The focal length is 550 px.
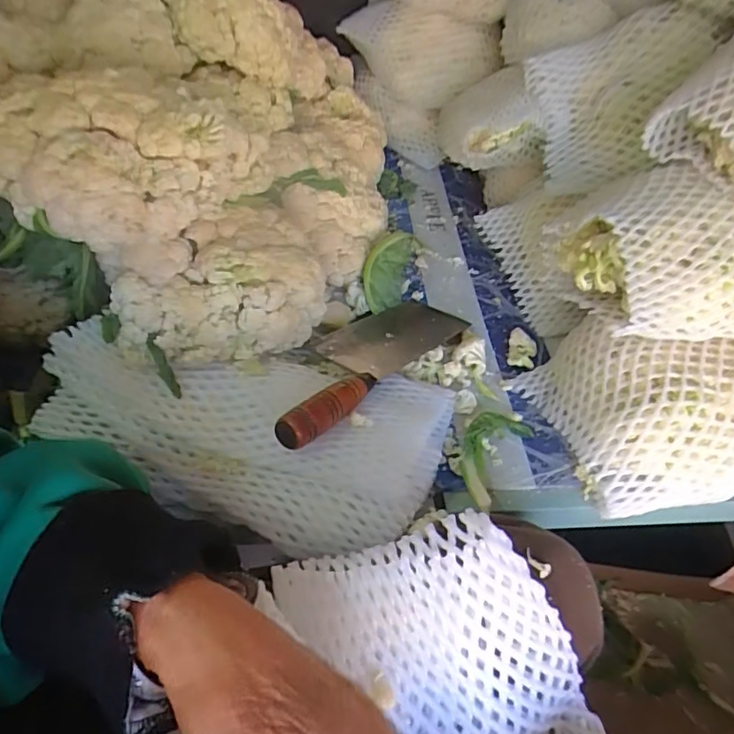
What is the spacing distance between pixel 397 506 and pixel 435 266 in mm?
360

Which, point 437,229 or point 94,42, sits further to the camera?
point 437,229

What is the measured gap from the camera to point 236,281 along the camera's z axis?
1.386ft

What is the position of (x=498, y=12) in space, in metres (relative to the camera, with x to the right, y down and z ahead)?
(0.187, -0.507, 0.794)

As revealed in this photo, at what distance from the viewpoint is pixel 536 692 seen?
321 mm

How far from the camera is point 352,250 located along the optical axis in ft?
1.946

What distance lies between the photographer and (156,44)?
0.486 meters

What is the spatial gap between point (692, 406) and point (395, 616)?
11.45 inches

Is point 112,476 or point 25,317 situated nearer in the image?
point 112,476

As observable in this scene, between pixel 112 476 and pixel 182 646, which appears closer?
pixel 182 646

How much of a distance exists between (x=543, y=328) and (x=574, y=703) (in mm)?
366

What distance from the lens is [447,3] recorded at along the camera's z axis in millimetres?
782

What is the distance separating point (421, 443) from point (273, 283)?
172 mm

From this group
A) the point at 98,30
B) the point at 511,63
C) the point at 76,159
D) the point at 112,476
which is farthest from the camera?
the point at 511,63

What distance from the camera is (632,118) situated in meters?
0.554

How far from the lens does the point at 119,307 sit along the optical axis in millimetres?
412

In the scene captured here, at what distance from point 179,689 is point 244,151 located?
14.47 inches

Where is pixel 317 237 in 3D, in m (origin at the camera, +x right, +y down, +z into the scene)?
(-0.052, -0.135, 0.577)

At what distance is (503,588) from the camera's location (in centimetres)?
29.5

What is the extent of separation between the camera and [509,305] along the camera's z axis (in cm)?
64.6

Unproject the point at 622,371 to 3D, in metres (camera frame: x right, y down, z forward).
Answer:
(0.215, 0.004, 0.465)

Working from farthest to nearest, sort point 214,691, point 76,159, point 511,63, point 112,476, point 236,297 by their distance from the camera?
point 511,63
point 236,297
point 76,159
point 112,476
point 214,691

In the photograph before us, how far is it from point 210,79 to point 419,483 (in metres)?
0.415
